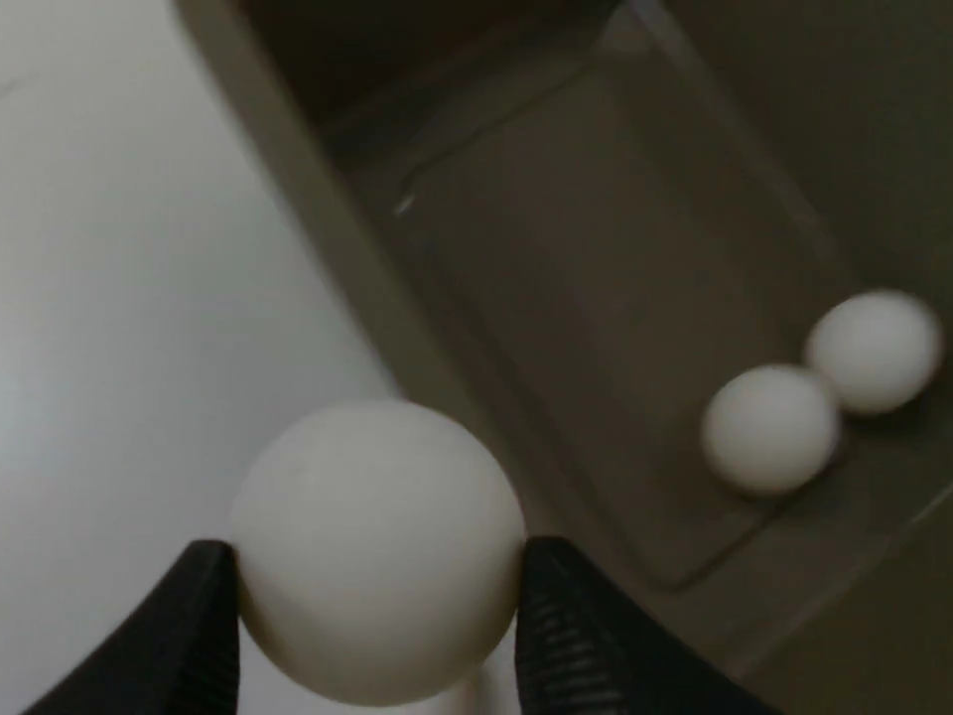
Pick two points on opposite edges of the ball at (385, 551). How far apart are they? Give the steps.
True size ~ 3.8 cm
Edge pixels: (239, 573), (524, 532)
Apparent size = sqrt((524 - 239)**2 + (573 - 532)**2) = 288 px
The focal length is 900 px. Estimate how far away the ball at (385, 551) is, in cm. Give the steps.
Distance = focal length * true size / apparent size = 900 * 3.8 / 288 = 11.9 cm
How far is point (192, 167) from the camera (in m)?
0.32
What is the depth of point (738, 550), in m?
0.30
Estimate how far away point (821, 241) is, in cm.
33.7
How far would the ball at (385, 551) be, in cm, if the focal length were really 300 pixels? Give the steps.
Distance = focal length * true size / apparent size = 300 * 3.8 / 288 = 4.0 cm
